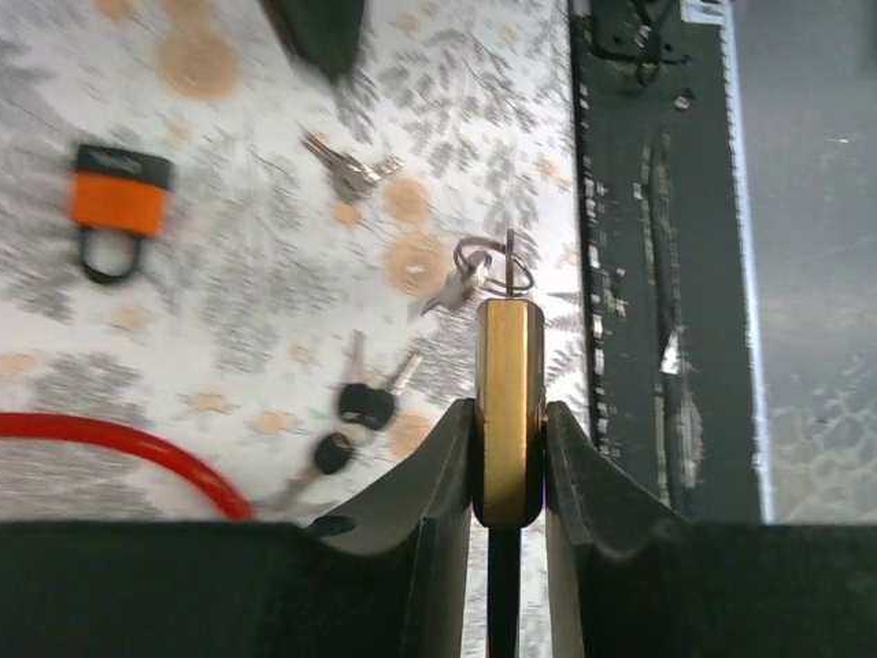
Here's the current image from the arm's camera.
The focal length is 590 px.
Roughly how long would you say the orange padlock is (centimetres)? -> It comes to about 7.1 centimeters.
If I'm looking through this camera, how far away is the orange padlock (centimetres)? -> 30.7 centimeters or so.
